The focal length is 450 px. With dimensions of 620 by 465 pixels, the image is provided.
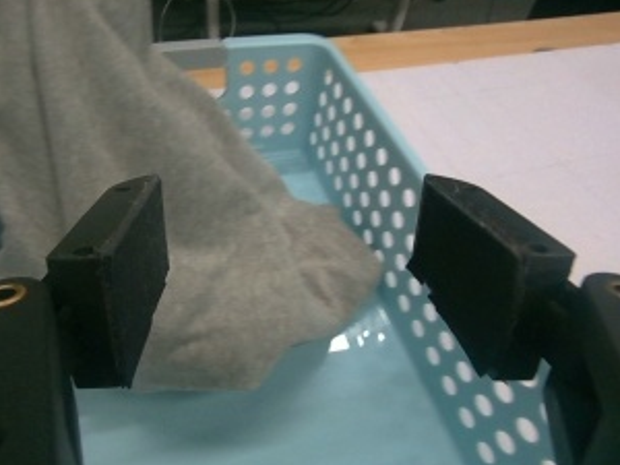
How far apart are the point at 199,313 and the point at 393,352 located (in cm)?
11.4

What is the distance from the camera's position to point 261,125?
0.30m

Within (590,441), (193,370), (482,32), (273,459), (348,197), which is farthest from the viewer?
(482,32)

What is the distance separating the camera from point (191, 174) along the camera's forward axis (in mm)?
168

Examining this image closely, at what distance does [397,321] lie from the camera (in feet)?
0.80

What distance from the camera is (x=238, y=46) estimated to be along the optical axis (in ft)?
0.86

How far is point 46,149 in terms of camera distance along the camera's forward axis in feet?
0.46

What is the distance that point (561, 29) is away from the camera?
1.876 ft

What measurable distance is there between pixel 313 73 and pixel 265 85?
0.103ft

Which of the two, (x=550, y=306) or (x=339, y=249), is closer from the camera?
(x=550, y=306)

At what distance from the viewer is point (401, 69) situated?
0.43 meters

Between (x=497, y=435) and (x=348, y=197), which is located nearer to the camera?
(x=497, y=435)

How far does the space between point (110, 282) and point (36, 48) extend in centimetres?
9.9

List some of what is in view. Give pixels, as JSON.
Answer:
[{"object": "cloth", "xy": [172, 246]}]

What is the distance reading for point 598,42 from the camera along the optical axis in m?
0.56

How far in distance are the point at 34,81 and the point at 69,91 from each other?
11 mm

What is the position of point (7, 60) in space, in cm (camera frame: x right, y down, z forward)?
(-9.3, -5.3, 12.8)

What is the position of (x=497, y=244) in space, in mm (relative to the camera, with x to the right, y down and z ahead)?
(33, 2, 84)
